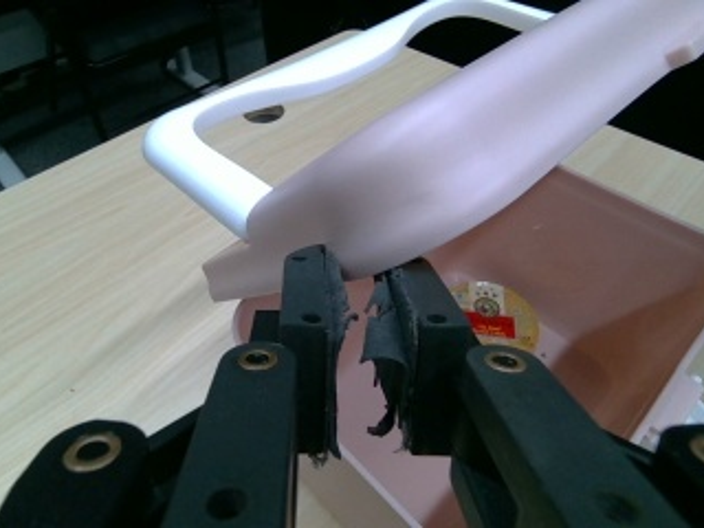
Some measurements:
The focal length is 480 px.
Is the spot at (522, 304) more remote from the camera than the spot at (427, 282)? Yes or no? yes
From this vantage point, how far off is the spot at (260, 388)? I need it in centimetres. 6.4
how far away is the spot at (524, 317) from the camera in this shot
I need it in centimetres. 34.5
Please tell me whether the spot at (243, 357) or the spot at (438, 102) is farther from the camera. spot at (438, 102)
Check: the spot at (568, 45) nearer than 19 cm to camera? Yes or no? yes
